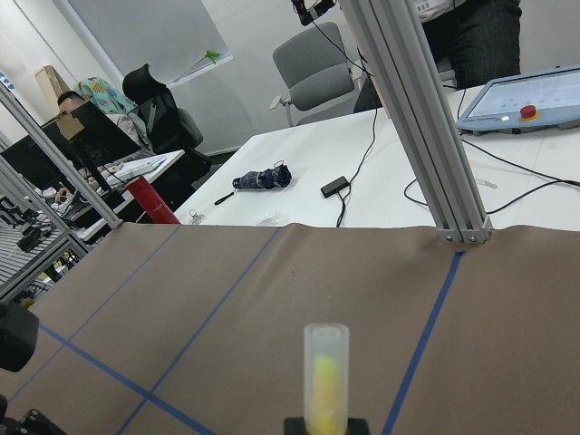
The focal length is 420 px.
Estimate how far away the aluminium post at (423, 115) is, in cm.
47.8
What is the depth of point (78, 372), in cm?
83.6
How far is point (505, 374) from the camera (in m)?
0.42
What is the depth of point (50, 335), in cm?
103.4
